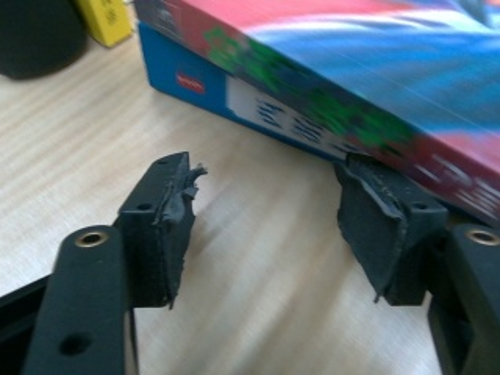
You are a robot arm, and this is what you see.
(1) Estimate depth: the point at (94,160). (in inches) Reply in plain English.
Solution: The point at (94,160) is at a depth of 4.7 in.
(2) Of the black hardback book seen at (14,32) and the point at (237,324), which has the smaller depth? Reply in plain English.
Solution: Of the two, the black hardback book seen at (14,32) and the point at (237,324), the one nearest the camera is the point at (237,324).
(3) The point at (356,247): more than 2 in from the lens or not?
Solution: yes
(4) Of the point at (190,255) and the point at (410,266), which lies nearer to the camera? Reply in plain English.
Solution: Between the point at (190,255) and the point at (410,266), the one more in the foreground is the point at (410,266).
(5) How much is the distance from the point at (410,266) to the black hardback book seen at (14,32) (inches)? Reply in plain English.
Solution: The straight-line distance between the point at (410,266) and the black hardback book seen at (14,32) is 5.7 in.
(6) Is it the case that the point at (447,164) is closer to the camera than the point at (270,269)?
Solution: yes
